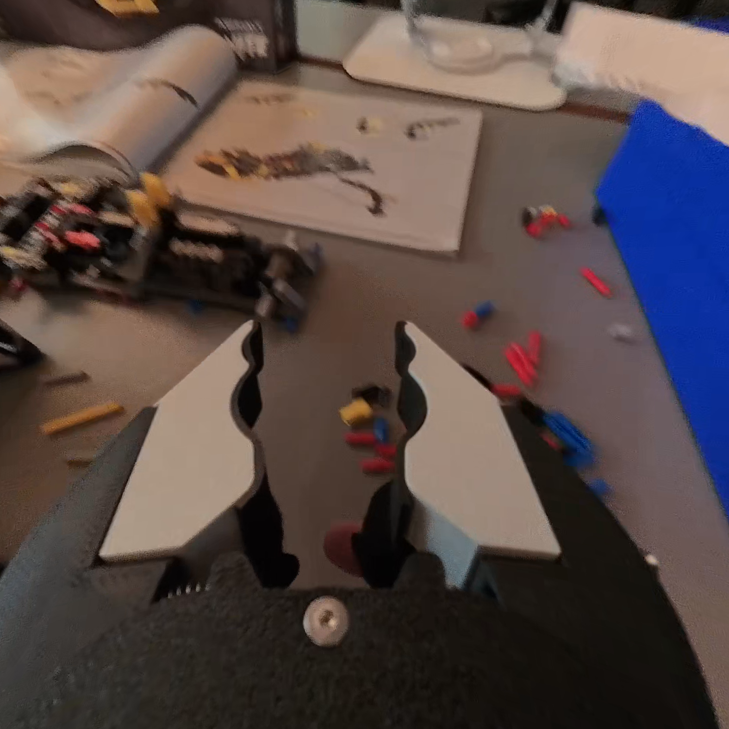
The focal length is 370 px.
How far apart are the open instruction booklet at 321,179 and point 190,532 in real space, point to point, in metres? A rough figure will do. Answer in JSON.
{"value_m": 0.30}

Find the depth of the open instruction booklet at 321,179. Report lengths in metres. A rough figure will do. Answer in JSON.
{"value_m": 0.31}

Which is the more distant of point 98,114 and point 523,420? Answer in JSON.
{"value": "point 98,114"}

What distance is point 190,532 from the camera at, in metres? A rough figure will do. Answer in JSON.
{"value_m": 0.06}

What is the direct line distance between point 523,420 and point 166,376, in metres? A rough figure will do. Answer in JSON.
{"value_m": 0.20}

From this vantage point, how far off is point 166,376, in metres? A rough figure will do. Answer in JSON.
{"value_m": 0.21}

